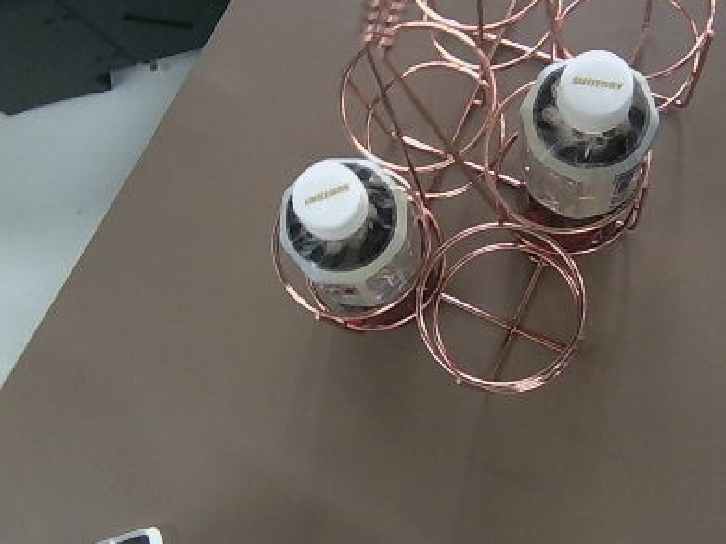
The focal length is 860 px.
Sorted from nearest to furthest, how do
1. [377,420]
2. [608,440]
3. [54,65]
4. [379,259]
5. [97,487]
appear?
1. [379,259]
2. [608,440]
3. [377,420]
4. [97,487]
5. [54,65]

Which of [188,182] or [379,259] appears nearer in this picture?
[379,259]

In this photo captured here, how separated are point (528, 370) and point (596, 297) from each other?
0.06 m

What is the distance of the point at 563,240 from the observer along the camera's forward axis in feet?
1.72

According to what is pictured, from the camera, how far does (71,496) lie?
587 mm

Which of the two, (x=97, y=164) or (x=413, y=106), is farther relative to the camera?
(x=97, y=164)

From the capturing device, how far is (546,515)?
515 millimetres

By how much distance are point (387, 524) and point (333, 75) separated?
0.30 metres

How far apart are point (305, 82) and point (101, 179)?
223 millimetres

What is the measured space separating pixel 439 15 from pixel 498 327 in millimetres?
216

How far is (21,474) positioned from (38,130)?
29.7 centimetres

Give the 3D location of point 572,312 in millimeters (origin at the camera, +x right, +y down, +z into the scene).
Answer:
(131, 26, 531)

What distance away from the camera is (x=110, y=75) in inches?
28.72

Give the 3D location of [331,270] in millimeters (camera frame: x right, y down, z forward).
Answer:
(-15, -1, 415)

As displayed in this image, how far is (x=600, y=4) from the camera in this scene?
0.56m

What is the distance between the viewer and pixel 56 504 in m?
0.59

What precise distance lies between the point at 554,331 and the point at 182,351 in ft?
0.80

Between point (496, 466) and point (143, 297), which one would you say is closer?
point (496, 466)

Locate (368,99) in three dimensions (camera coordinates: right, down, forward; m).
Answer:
(0.004, -0.117, 0.585)

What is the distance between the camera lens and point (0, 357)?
27.89 inches

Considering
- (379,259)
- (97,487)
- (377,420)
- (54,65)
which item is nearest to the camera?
(379,259)

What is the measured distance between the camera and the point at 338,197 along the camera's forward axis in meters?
0.39

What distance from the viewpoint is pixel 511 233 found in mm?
545
